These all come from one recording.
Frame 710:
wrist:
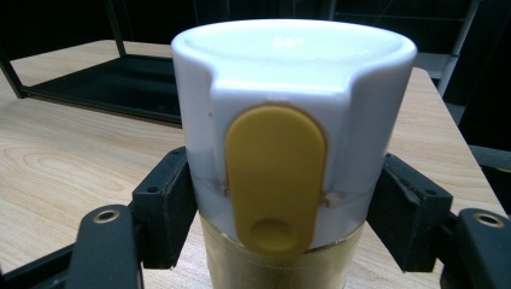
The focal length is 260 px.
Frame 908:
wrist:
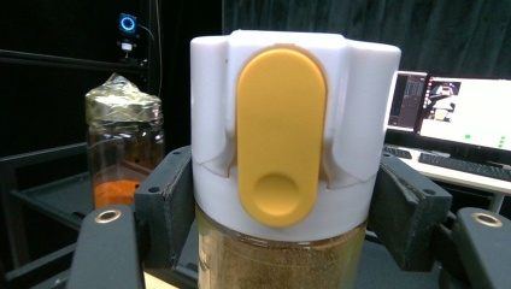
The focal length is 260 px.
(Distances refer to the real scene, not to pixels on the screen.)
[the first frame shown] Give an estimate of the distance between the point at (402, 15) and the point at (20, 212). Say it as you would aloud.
One hundred seventy-four centimetres

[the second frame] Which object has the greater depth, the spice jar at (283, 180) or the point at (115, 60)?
The point at (115, 60)

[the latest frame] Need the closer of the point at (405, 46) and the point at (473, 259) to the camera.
The point at (473, 259)

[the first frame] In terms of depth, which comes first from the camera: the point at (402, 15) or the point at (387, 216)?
The point at (387, 216)

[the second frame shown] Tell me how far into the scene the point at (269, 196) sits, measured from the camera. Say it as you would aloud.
Six centimetres

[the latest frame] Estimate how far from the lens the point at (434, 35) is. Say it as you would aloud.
One hundred forty-four centimetres

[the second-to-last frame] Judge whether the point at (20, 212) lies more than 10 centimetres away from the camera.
Yes

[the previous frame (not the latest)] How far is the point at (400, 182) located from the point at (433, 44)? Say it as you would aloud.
One hundred seventy-four centimetres

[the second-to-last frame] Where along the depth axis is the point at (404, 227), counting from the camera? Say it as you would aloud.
Seven centimetres

